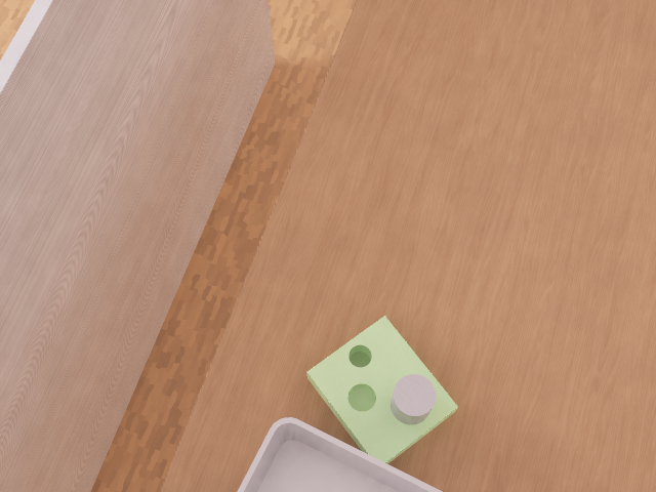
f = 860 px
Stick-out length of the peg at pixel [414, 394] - 5.7 centimeters
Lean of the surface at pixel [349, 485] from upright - 90°
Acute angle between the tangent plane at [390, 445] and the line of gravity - 90°
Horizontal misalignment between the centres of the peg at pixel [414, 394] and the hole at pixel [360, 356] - 9.1 centimeters
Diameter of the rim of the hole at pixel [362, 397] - 3.7 centimeters
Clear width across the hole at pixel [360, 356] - 3.0 centimeters
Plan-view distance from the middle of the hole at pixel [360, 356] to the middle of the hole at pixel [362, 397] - 5.5 centimeters
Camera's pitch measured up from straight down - 22°
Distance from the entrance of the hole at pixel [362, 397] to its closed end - 1.9 centimeters
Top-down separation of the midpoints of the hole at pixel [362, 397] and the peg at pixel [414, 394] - 6.3 centimeters
